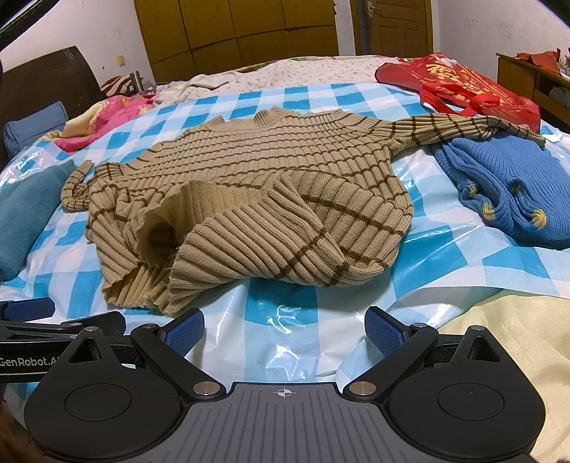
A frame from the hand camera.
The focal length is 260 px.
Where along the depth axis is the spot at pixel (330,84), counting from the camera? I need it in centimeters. 56 cm
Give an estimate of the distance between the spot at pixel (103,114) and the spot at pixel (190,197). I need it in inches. 37 in
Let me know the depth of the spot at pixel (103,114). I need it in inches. 29 in
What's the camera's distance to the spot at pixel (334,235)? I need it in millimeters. 191 mm
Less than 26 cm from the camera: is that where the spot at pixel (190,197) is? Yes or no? yes
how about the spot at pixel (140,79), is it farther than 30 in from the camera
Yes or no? yes
